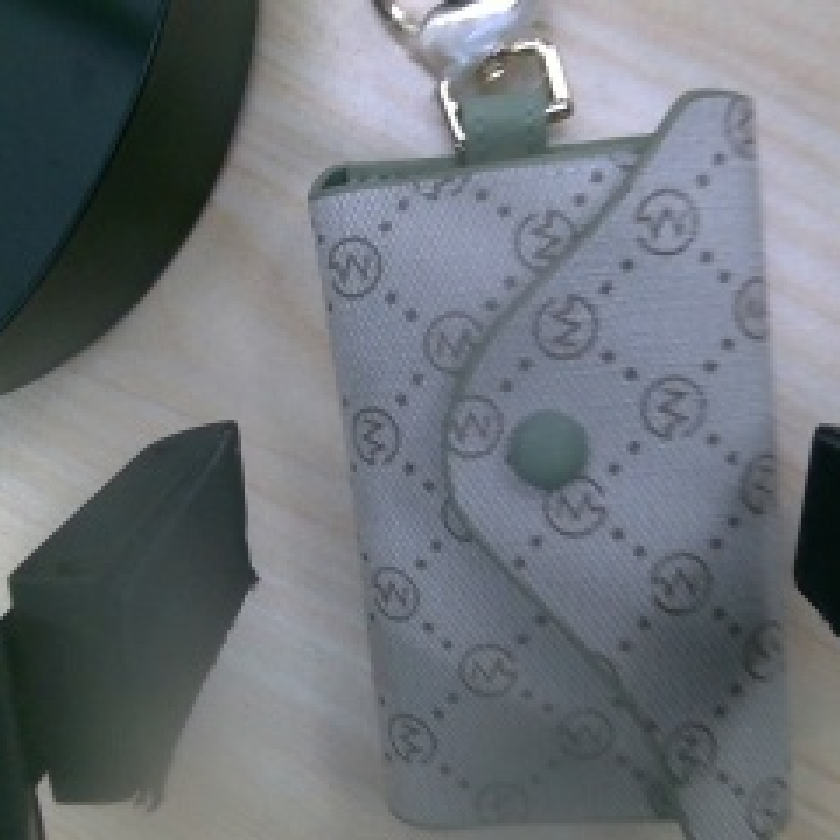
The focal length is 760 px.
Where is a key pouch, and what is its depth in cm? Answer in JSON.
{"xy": [544, 278], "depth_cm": 9.7}
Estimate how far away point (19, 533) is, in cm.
13.8
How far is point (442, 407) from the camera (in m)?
0.105
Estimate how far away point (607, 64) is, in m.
0.118
